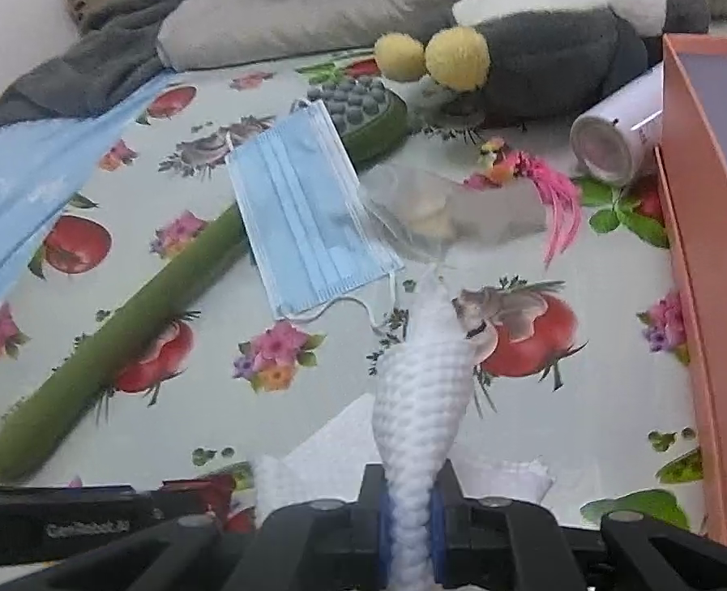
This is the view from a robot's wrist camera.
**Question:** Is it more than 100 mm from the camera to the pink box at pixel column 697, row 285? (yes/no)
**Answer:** yes

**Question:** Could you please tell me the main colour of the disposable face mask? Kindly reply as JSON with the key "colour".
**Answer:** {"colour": "light blue"}

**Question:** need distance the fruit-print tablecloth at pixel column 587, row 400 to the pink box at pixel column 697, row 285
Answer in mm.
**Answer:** 85 mm

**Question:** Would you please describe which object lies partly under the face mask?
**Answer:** A long green object with grey bumps at its wider end lies partly under the face mask.

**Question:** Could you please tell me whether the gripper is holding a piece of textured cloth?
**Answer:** Yes, it is.

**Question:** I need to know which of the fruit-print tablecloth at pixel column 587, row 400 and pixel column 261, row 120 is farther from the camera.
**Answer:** pixel column 261, row 120

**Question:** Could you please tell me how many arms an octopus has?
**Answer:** Eight arms.

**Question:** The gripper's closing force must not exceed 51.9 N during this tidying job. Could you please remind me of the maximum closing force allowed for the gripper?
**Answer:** The maximum closing force allowed is 51.9 N.

